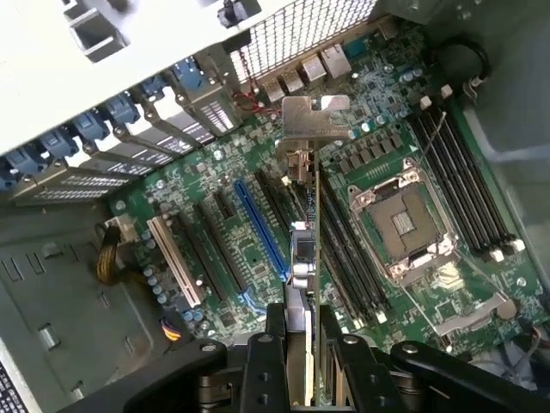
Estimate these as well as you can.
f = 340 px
If the CPU socket and the gpu exchange spots in this image, where does the gpu sit relative to the CPU socket, left or right?
A. right
B. left
Answer:
A. right
With only the camera's flash as light, would the CPU socket receive less flash light than the gpu?
A. no
B. yes
Answer:
B. yes
From the camera's view, to catch the CPU socket before it topples sideways into the gpu, put the support on its left or right side?
A. left
B. right
Answer:
A. left
Would the CPU socket need a longer hook than the gpu to pull it in to the camera?
A. yes
B. no
Answer:
A. yes
